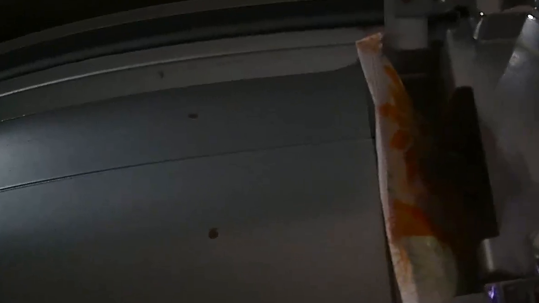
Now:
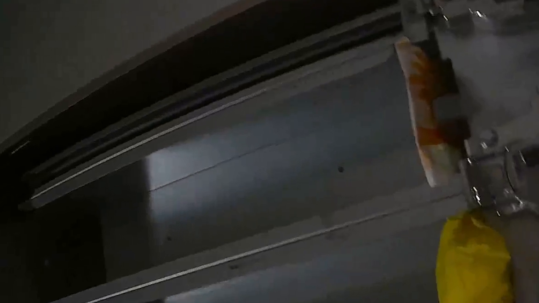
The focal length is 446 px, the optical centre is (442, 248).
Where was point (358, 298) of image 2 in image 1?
out of view
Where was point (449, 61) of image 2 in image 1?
[468, 93]
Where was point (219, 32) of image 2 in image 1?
out of view
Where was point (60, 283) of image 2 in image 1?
out of view
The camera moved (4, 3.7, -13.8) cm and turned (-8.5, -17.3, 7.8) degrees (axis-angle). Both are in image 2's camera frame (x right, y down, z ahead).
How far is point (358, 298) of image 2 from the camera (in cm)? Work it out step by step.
Match in image 1: out of view, so can't triangulate
Depth ≈ 37.0 cm
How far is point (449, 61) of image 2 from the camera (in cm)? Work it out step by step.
Match in image 1: (468, 93)
Lens distortion: small
Corrected for the turn = (468, 93) rotated by (8.5, 17.3, -7.8) degrees = (587, -11)
Shift in x = 587 − 449 = 138 px
Pixels from centre = 587 − 442 = 145 px
Depth = (focal length × move right − pixels from centre × move ahead) ÷ shift = (446 × 4 − 145 × (-13.8)) ÷ 138 = (1784 − (-2001)) ÷ 138 = 3785 ÷ 138 = 27.4 cm
